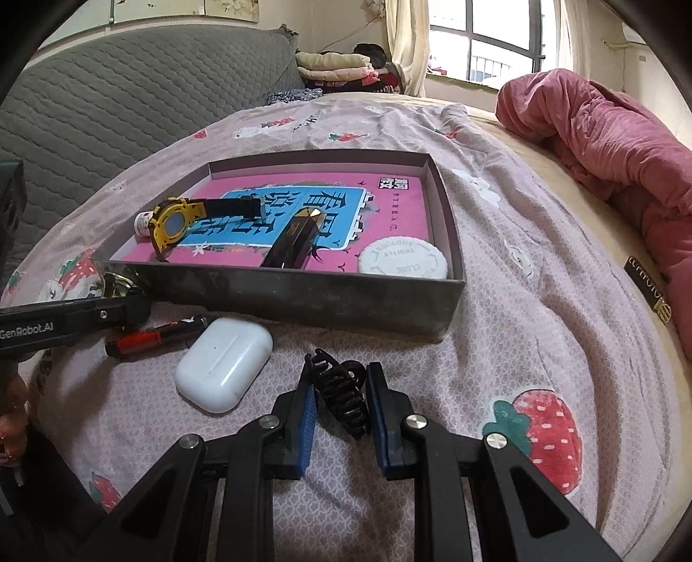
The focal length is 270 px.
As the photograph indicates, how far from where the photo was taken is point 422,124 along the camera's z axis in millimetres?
527

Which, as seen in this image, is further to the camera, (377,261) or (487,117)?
(487,117)

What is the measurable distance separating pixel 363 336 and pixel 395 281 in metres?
0.043

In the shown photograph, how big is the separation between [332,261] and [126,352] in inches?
6.16

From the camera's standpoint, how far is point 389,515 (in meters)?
0.079

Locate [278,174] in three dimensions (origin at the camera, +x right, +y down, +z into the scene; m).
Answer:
(-0.084, -0.165, 0.306)

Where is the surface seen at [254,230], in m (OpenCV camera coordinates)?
(-0.076, -0.061, 0.209)

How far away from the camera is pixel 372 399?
0.309 feet

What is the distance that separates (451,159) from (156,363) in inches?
17.94

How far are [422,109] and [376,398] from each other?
2.927ft

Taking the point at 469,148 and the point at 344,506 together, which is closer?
the point at 344,506

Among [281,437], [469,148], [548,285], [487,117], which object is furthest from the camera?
[487,117]

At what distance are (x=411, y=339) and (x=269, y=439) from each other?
0.305 ft

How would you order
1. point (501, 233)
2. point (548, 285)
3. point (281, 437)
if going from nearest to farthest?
point (281, 437) < point (548, 285) < point (501, 233)

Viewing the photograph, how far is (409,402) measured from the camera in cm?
8.8

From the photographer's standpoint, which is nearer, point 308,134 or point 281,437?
point 281,437

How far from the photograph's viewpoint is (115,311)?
4.81 inches

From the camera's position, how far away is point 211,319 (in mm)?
155

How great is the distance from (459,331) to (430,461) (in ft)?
0.292

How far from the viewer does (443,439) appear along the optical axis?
0.066 metres

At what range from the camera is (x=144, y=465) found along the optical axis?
0.291 ft

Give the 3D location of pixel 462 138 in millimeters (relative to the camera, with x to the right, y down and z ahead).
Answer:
(241, -333, 423)

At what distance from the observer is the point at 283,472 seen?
0.062 metres
